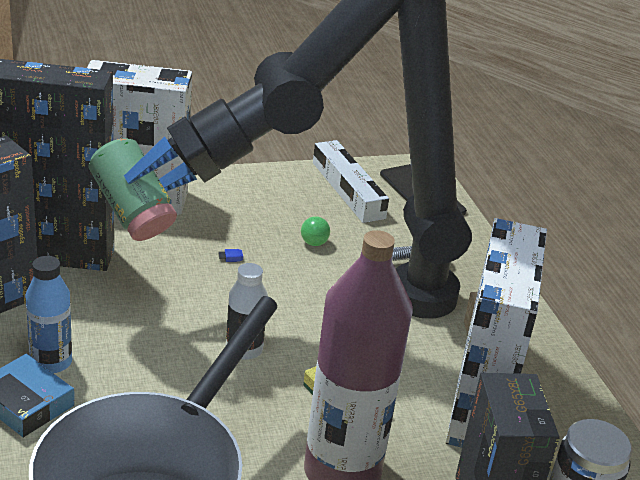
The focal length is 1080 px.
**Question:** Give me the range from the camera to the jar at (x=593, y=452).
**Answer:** approximately 1.06 m

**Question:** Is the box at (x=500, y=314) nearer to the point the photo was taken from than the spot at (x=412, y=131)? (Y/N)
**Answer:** Y

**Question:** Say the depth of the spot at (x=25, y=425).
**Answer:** approximately 1.19 m

